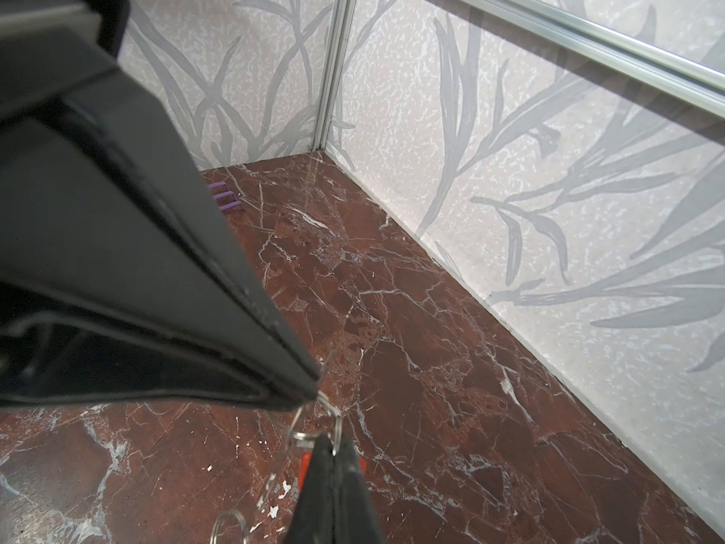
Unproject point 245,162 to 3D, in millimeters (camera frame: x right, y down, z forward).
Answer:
(-309, -268, 775)

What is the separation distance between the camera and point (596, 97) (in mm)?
461

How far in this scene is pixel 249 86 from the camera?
661mm

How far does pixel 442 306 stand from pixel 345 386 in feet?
0.83

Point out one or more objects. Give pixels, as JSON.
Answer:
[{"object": "keys", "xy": [305, 464]}]

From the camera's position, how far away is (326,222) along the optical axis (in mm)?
651

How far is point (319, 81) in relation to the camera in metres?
0.77

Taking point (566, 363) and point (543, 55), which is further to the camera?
point (566, 363)

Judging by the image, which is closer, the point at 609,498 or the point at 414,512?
the point at 414,512

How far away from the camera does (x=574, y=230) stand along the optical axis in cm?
52.7

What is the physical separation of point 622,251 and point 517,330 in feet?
0.70

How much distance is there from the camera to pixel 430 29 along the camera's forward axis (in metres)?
0.58

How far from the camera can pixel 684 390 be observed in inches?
19.40

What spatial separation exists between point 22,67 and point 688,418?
2.383ft

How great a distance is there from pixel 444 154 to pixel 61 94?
0.66m

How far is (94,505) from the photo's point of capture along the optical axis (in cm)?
27.4

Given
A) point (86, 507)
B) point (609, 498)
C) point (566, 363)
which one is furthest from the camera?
point (566, 363)

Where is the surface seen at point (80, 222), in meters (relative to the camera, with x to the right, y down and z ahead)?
(-0.040, -0.007, 0.039)
